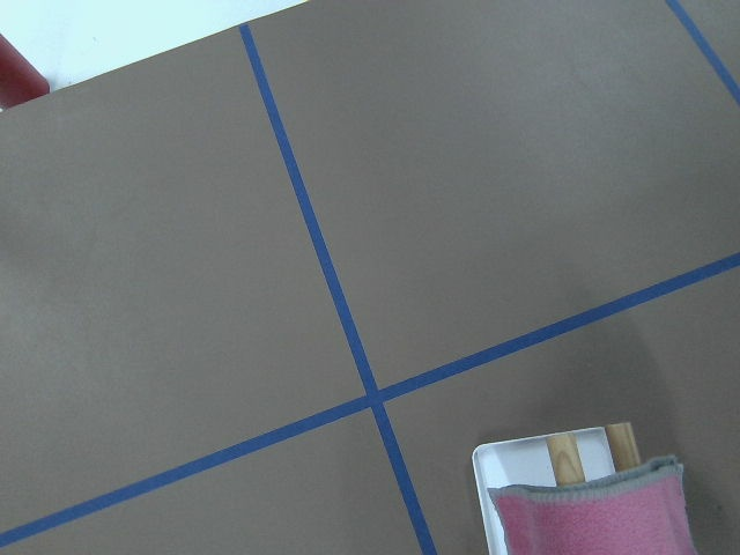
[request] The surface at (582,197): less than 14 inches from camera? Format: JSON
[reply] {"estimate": false}
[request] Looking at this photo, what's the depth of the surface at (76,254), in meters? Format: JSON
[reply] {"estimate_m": 0.490}
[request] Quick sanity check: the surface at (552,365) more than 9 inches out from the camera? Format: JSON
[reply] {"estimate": true}
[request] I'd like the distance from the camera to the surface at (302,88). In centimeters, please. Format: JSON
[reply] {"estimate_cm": 52.4}
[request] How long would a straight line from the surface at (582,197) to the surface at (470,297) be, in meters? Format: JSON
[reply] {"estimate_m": 0.134}
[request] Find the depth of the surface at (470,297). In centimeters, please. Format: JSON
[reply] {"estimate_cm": 44.7}
